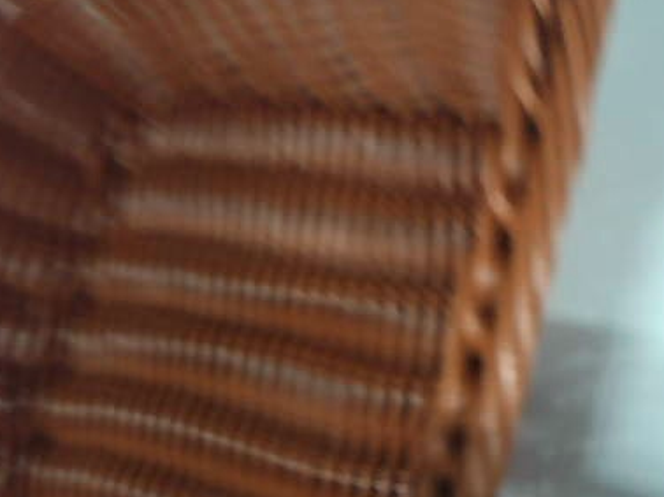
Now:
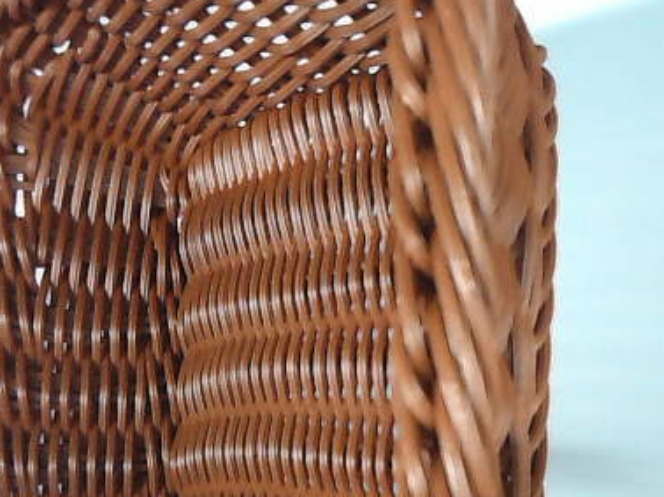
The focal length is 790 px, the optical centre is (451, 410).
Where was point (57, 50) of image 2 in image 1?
out of view
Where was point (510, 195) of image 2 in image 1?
moved
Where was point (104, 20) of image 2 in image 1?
out of view
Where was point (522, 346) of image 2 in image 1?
moved
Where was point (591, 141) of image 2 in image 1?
out of view
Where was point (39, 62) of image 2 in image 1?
out of view
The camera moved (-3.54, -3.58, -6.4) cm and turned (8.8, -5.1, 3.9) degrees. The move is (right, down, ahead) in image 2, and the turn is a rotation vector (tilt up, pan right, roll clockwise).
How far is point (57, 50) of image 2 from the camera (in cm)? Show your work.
Same point in image 1: out of view, so can't triangulate
Depth by eye ~ 22.7 cm
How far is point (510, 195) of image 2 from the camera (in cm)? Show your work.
Same point in image 1: it moved, so can't triangulate
Depth by eye ~ 11.7 cm
